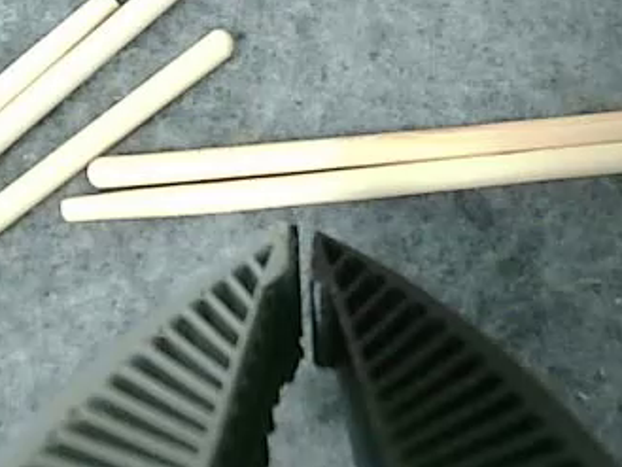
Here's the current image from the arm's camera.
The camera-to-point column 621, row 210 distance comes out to 14.8 cm.
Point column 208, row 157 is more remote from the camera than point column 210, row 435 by 6.3 cm.
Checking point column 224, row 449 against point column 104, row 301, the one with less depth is point column 224, row 449.
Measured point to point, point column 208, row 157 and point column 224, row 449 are 7.3 cm apart.
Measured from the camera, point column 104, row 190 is 15.8 cm away.
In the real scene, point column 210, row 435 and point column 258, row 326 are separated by 2.0 cm, point to point.
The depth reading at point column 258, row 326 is 10.9 cm.
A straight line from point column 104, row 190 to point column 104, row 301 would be 2.0 cm long.
